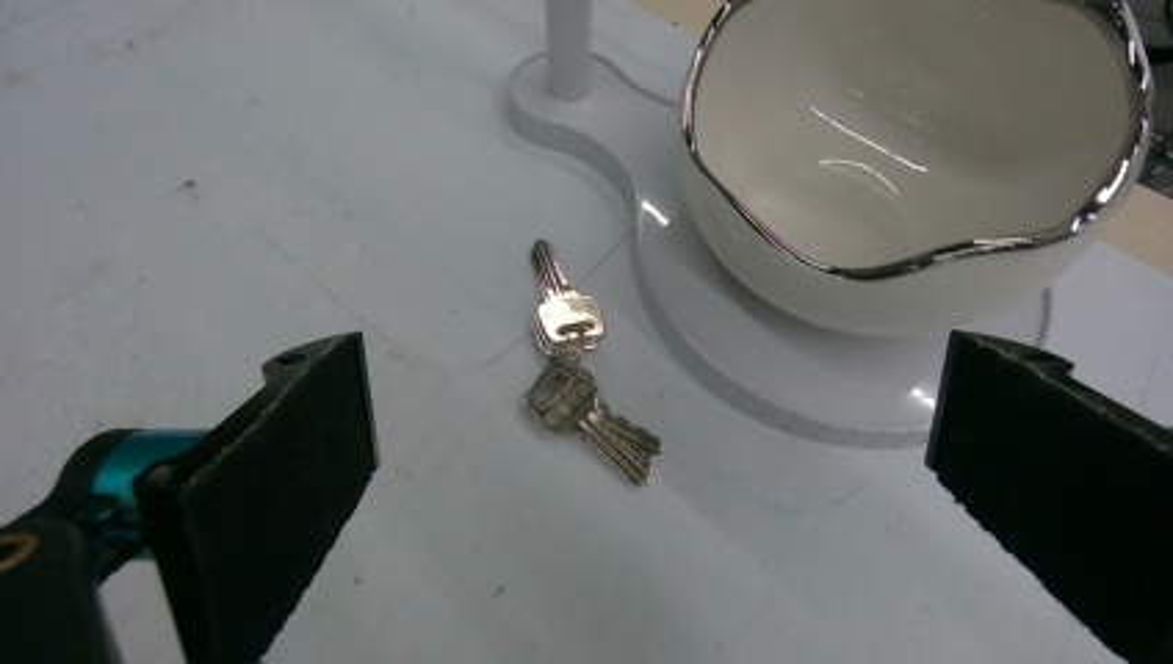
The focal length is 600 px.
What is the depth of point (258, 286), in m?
0.240
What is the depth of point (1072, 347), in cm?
24.0
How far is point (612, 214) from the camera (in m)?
0.263
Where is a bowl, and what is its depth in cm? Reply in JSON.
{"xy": [917, 131], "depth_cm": 23.1}
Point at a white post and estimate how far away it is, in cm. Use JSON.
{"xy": [571, 34], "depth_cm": 25.7}
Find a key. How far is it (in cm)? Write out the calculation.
Pixel: (562, 402)
Edge pixels: (544, 376), (645, 478)
Apparent span = sqrt((645 - 544)^2 + (478 - 376)^2) = 144 px
True span: about 5.0 cm
Depth = focal length * true span / apparent span = 600 * 5.0 / 144 = 20.8 cm
